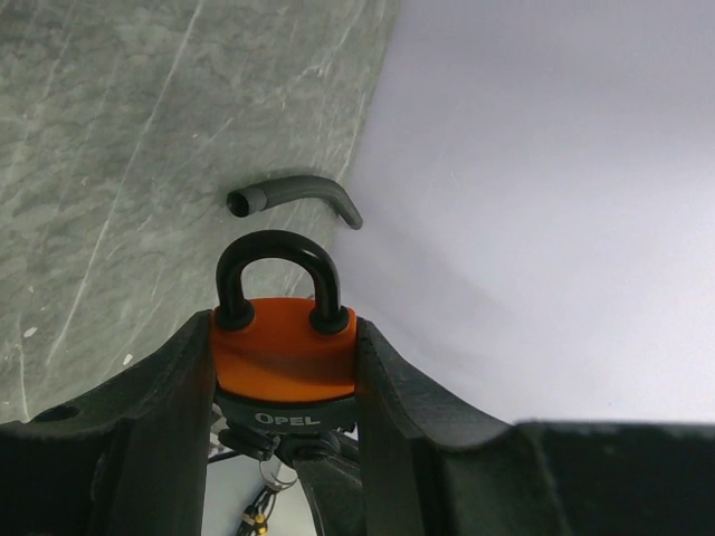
point 625,309 depth estimate: 69.9 cm
depth order point 317,484 vs point 171,101 - farther: point 171,101
depth of point 82,67: 23.6 cm
point 487,428 observed depth: 6.9 cm
viewer distance to point 350,243: 80.3 cm
point 229,487 range from camera: 74.5 cm
